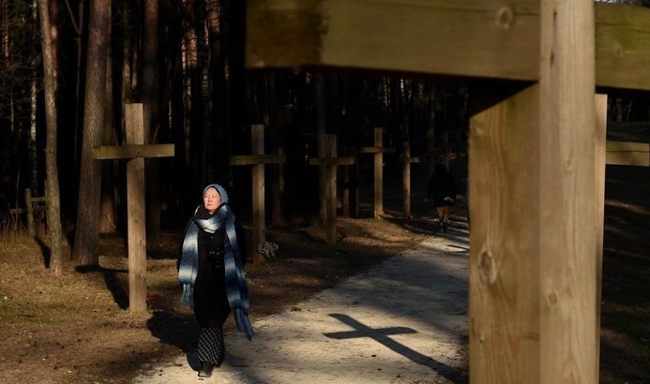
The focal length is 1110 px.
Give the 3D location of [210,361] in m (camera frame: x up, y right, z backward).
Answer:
(-1.67, -1.13, -10.97)

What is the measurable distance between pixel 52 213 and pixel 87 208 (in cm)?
110

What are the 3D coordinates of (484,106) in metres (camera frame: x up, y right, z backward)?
(0.18, 0.33, -2.31)

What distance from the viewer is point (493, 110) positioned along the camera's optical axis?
229cm

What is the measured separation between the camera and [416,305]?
15.8 meters

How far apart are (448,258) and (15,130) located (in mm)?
17674

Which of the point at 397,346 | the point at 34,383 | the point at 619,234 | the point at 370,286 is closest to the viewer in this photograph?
the point at 34,383

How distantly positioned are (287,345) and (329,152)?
1182 cm

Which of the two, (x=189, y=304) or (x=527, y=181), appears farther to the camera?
(x=189, y=304)

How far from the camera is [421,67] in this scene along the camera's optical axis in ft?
6.59

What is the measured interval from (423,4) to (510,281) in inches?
24.2

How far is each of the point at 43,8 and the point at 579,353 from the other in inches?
666

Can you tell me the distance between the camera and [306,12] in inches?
73.4

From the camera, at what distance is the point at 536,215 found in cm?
223

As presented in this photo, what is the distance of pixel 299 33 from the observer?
1.87 m

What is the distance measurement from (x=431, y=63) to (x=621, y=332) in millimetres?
12956

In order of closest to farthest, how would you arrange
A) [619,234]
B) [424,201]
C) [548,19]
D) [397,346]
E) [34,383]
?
[548,19] < [34,383] < [397,346] < [619,234] < [424,201]

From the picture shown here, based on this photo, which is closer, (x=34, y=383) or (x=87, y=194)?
(x=34, y=383)

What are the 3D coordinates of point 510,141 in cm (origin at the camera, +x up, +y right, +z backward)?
(10, 37, -226)

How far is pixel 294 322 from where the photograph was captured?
1417cm

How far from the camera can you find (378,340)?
13.2 m

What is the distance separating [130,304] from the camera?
47.5 feet

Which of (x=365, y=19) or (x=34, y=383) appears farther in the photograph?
(x=34, y=383)
